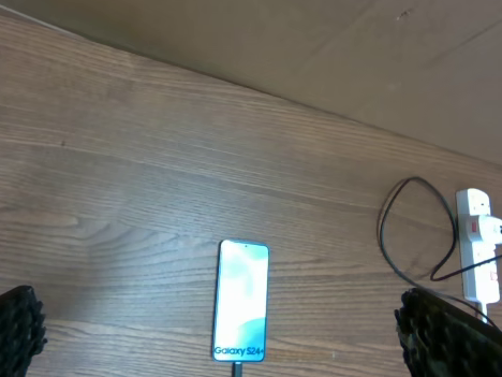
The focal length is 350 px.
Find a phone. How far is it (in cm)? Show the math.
Location: (239, 334)
Edges: (215, 300), (266, 302)
Apparent size = √((266 − 215)² + (302 − 300)²) = 51 px
Real size ≈ 7.4 cm
Depth = focal length × real size / apparent size = 350 × 7.4 / 51 = 50.8 cm
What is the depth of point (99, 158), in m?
0.468
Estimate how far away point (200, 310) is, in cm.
46.6
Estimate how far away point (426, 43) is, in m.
0.428
